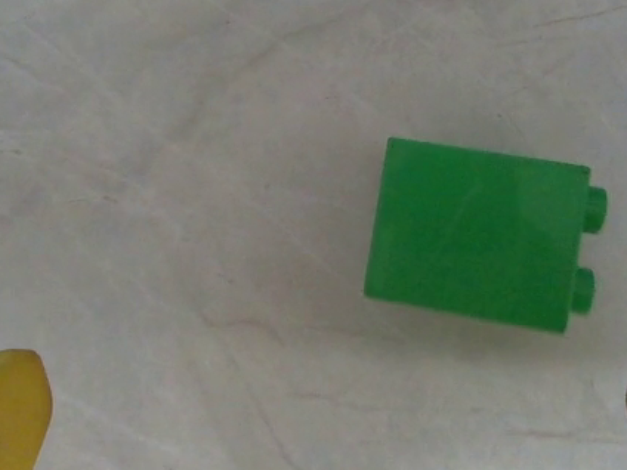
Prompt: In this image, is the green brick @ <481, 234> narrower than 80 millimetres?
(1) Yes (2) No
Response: (1)

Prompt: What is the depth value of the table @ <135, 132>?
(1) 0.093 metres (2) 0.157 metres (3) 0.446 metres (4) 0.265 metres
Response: (2)

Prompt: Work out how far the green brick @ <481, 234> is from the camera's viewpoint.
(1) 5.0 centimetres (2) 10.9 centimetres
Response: (2)

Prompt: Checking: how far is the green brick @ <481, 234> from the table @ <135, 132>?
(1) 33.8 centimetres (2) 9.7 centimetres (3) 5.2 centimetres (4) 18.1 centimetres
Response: (2)

